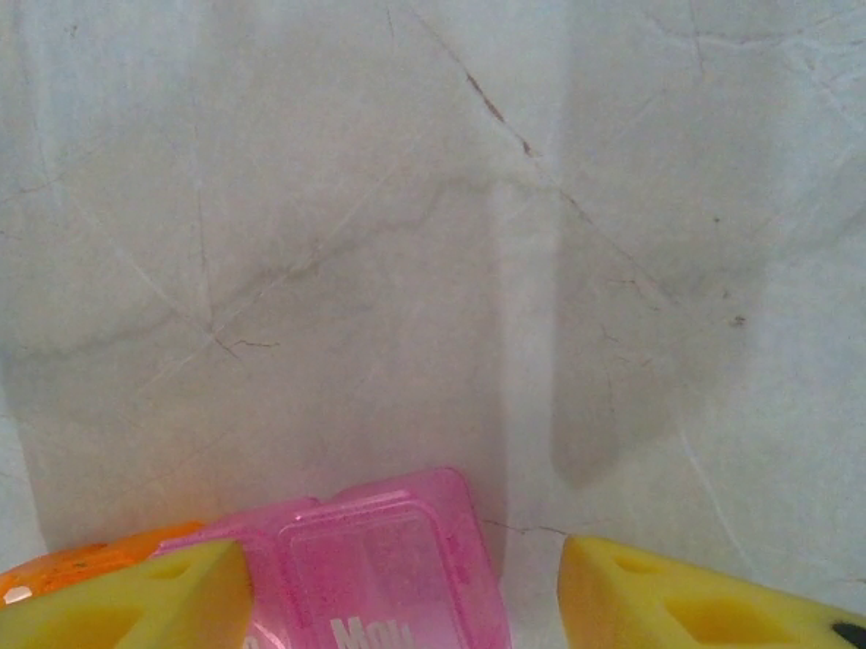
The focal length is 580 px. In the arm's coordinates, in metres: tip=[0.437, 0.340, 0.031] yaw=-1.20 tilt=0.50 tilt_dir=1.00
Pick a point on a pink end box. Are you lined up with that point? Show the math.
Pink end box: pixel (379, 607)
Where the gripper would land: (400, 569)
Error right in the image ≈ -0.001 m
Error up in the image ≈ -0.003 m
Image right, in the arm's axes = (cos(yaw), sin(yaw)) = (cos(-1.20), sin(-1.20)) = (0.362, -0.932)
Image up, in the arm's axes = (-sin(yaw), cos(yaw)) = (0.932, 0.362)
Move = error right · image right + error up · image up = -0.001 · (0.362, -0.932) + (-0.003) · (0.932, 0.362) = (-0.003, 0.000) m
Goal = tip + move = (0.437, 0.340) + (-0.003, 0.000) = (0.434, 0.340) m
Distance to move = √((-0.003)² + 0.000²) = 0.003 m
Lined up (within 0.02 m)? 0.003 < 0.02, so yes
